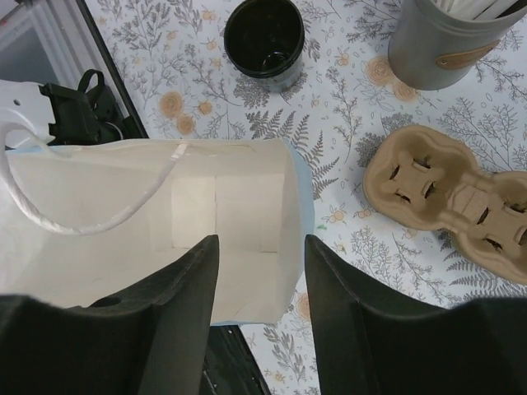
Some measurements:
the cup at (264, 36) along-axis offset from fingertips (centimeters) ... 34.0
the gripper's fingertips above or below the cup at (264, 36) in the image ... below
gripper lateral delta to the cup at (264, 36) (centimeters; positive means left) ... -0.1
